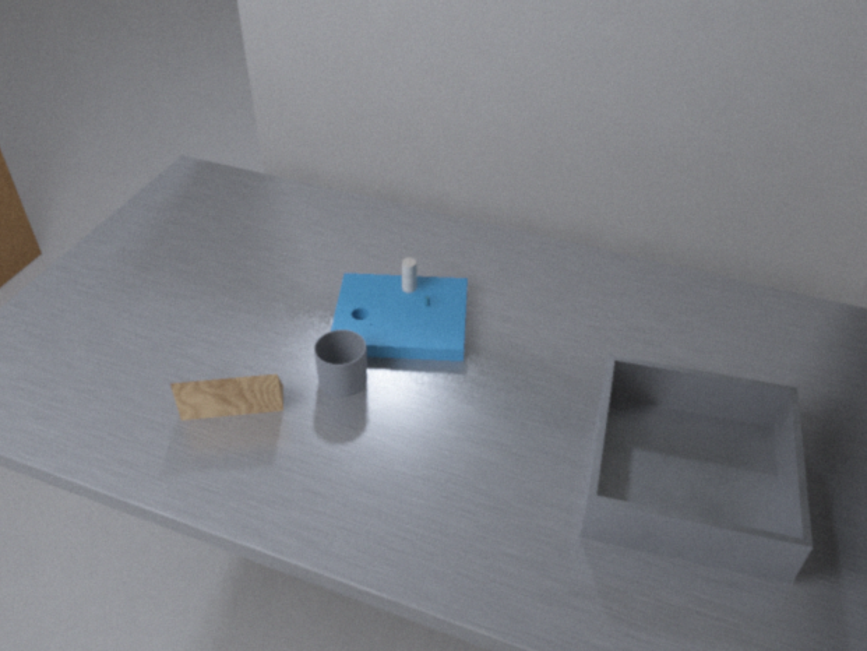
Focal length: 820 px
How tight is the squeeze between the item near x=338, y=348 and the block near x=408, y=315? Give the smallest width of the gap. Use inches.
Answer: 0.5 inches
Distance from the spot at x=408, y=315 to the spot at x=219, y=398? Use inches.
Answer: 10.6 inches
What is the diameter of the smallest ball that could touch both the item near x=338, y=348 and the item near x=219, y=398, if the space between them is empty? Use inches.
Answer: 1.7 inches
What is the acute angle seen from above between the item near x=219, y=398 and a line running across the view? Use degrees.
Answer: 8°
